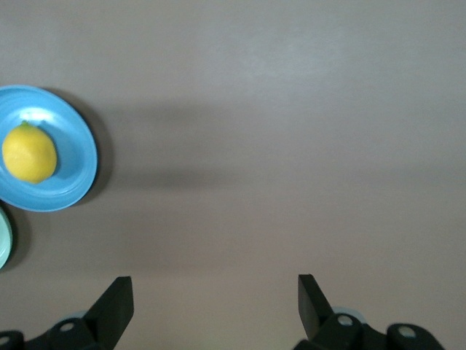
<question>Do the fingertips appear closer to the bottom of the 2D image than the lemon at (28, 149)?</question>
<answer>yes</answer>
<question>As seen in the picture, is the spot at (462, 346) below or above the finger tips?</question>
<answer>below</answer>
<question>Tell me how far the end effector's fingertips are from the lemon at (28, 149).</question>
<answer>approx. 378 mm</answer>
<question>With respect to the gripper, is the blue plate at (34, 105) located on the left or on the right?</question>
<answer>left</answer>
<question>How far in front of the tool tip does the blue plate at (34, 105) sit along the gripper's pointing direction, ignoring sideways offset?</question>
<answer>approx. 285 mm</answer>
